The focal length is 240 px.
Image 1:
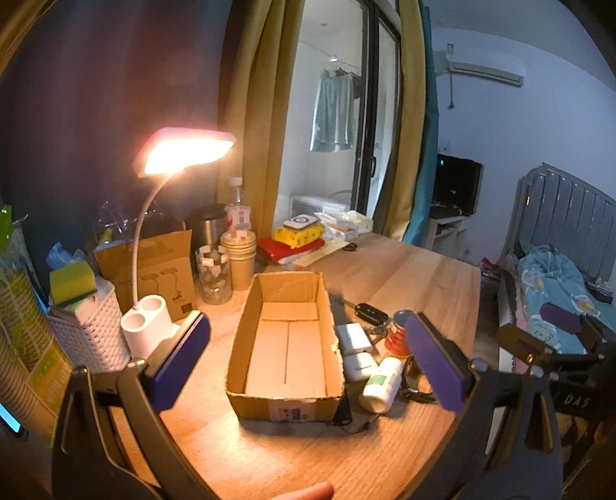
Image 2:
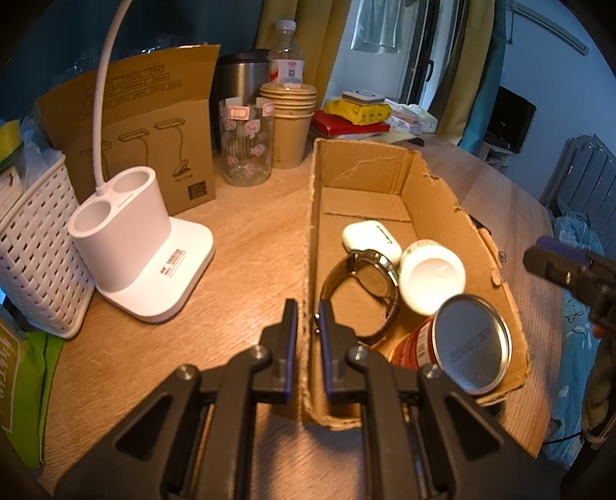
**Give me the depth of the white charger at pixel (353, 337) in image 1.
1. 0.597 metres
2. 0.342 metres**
2.

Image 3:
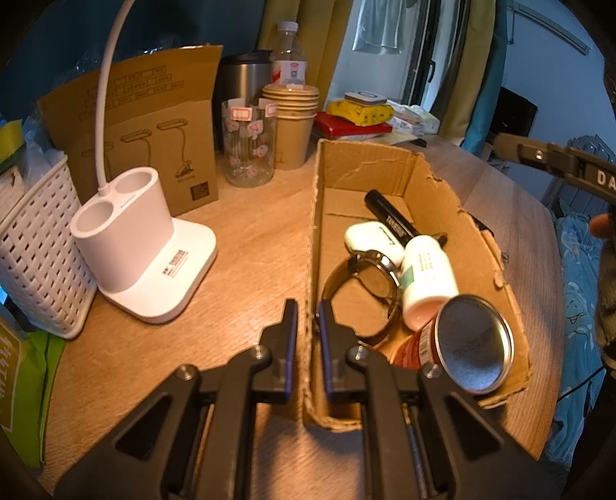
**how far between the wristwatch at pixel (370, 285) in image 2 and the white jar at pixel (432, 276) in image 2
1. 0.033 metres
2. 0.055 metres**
2.

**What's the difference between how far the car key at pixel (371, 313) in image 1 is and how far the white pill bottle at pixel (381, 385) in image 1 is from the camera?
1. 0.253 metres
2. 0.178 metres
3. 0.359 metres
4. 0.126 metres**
2.

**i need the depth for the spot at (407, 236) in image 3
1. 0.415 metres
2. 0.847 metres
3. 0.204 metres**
3.

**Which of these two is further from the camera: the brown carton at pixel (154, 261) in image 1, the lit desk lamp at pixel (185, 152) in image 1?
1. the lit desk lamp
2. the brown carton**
2.

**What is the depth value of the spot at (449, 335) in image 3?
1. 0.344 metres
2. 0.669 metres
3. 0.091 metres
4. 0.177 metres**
3.

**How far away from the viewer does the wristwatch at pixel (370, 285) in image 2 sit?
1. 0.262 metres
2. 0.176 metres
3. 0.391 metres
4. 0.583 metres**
2.

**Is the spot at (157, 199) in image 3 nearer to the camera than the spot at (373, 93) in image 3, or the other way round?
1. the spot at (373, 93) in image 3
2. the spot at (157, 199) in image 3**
2.

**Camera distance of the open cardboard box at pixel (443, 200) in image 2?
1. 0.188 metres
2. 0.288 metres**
1.

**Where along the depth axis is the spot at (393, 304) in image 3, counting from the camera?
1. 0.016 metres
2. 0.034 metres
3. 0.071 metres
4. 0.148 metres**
4.

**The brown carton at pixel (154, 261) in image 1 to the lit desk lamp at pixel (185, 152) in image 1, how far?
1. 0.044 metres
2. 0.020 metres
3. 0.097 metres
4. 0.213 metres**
4.

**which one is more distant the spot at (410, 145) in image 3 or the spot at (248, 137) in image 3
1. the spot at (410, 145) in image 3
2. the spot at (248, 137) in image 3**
1.

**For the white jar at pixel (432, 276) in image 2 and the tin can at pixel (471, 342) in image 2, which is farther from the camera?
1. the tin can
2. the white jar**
2.

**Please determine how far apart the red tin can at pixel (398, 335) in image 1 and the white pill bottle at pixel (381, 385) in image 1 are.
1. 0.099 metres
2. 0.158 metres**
1.

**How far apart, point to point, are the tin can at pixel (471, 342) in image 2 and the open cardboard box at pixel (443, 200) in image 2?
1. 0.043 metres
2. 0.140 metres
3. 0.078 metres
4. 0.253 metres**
2.

